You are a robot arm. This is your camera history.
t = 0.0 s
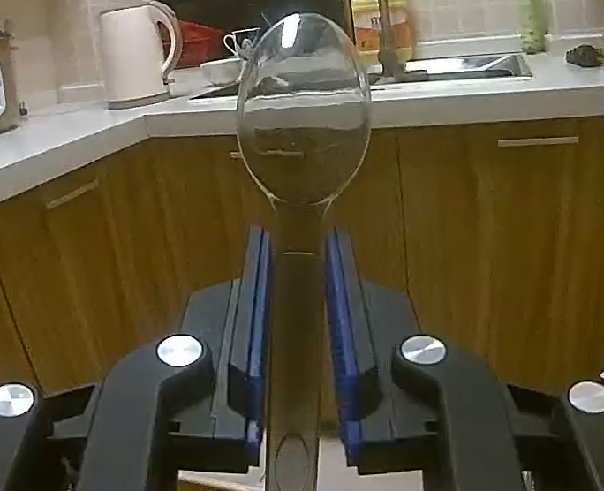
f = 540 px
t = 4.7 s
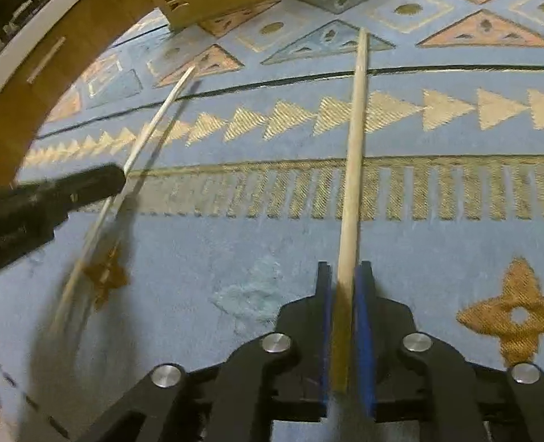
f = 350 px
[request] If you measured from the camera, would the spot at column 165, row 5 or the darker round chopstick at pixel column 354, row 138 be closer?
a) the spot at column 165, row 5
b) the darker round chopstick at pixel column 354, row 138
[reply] b)
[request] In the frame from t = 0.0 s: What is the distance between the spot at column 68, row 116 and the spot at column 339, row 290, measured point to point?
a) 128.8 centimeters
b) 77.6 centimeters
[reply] a)
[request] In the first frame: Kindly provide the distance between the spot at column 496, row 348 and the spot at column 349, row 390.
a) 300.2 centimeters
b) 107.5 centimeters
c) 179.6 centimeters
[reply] b)
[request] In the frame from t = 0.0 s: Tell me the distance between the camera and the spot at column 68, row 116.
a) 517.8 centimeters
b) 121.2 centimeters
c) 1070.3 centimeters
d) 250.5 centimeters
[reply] b)
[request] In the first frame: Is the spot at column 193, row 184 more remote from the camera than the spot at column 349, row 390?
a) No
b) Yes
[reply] b)
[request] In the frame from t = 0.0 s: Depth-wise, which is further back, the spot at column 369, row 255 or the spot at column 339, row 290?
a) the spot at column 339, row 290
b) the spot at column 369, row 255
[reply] b)
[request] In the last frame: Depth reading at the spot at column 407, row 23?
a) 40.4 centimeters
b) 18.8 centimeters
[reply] b)
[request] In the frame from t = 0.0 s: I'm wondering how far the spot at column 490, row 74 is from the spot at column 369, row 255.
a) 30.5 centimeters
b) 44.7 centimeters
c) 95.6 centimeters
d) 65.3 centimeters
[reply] b)
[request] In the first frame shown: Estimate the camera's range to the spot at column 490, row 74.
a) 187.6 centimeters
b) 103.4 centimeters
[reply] b)
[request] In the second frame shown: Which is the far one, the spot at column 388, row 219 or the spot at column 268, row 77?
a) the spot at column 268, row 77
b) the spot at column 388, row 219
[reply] a)
